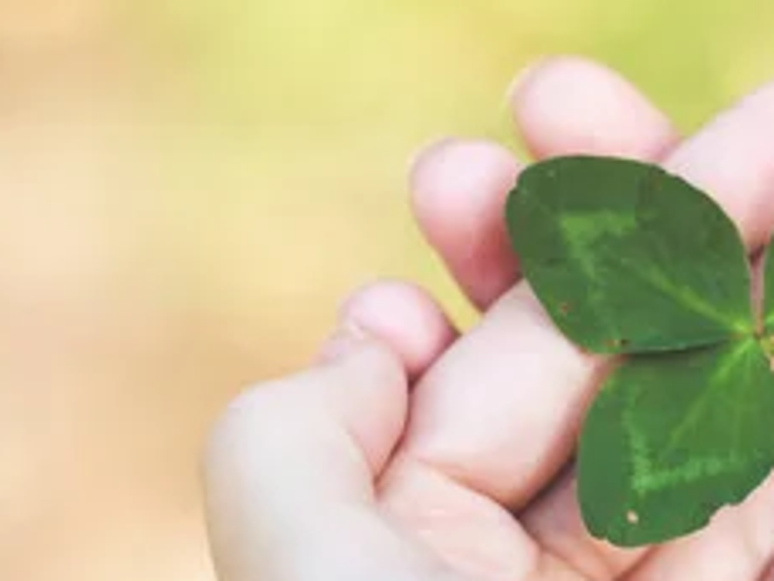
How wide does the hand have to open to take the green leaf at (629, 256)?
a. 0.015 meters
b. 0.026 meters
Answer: b
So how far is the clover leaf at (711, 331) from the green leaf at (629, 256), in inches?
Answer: 0.6 inches
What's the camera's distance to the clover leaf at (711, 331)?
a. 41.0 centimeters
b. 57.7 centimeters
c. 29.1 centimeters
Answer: a
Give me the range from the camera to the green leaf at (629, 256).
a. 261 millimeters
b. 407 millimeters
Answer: b
